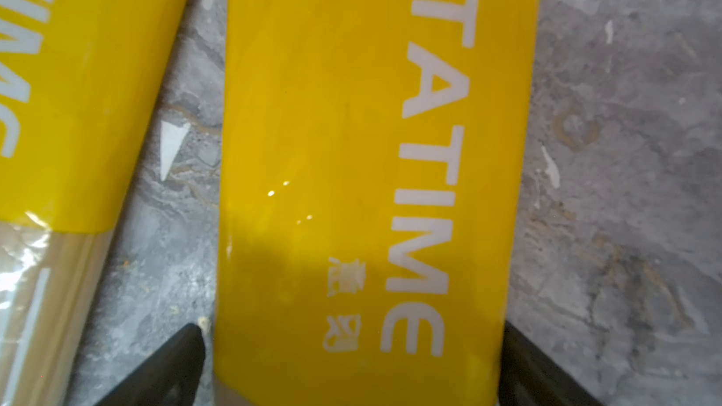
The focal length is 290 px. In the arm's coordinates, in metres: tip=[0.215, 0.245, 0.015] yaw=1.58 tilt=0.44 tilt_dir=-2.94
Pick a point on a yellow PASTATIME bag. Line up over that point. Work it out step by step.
Yellow PASTATIME bag: at (380, 30)
Where the gripper would land: (340, 338)
Gap right in the picture ≈ 0.011 m
Gap up in the picture ≈ 0.082 m
Picture right, in the arm's axes = (cos(yaw), sin(yaw)) = (cos(1.58), sin(1.58)) = (-0.009, 1.000)
Picture up, in the arm's axes = (-sin(yaw), cos(yaw)) = (-1.000, -0.009)
Move = gap right × picture right + gap up × picture up = 0.011 × (-0.009, 1.000) + 0.082 × (-1.000, -0.009) = (-0.082, 0.010) m
Goal = tip + move = (0.215, 0.245) + (-0.082, 0.010) = (0.133, 0.255) m
Distance to move = √((-0.082)² + 0.010²) = 0.083 m
Lined up to begin with (within 0.02 m)? 0.083 ≥ 0.02, so no
